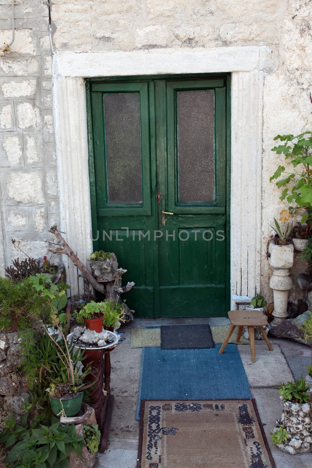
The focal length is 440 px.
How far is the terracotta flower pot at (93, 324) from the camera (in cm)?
331.6
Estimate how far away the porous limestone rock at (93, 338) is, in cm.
330.9
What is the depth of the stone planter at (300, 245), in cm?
459.4
